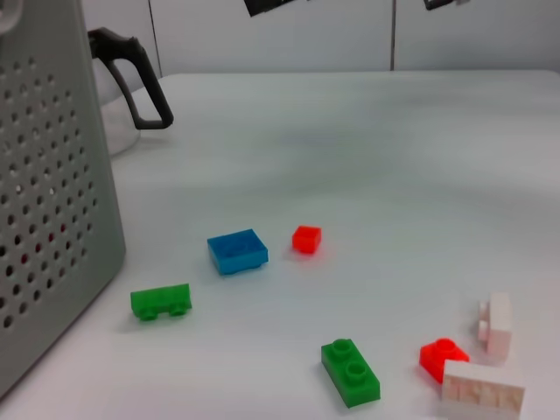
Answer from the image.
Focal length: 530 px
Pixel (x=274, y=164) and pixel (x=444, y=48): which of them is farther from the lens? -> pixel (x=444, y=48)
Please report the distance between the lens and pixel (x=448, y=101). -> 63.3 cm
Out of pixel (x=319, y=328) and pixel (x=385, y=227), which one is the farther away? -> pixel (x=385, y=227)
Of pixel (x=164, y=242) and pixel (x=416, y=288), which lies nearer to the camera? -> pixel (x=416, y=288)
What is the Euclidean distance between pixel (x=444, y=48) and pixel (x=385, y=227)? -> 49.4 cm
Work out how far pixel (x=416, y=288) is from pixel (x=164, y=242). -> 17.6 cm
